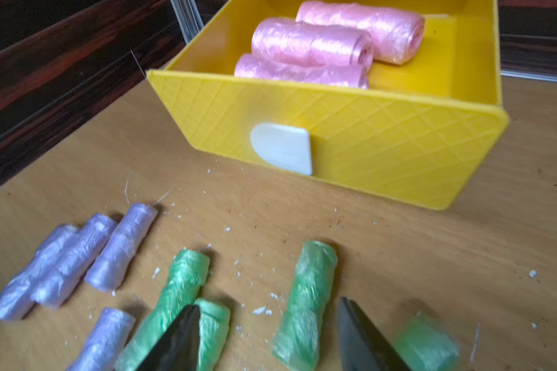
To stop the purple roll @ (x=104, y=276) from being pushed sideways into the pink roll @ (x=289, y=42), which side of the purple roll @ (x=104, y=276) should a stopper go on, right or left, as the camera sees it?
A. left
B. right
B
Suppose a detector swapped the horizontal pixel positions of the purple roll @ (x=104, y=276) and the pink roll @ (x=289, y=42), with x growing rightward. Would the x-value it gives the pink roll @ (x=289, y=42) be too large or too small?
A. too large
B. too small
B
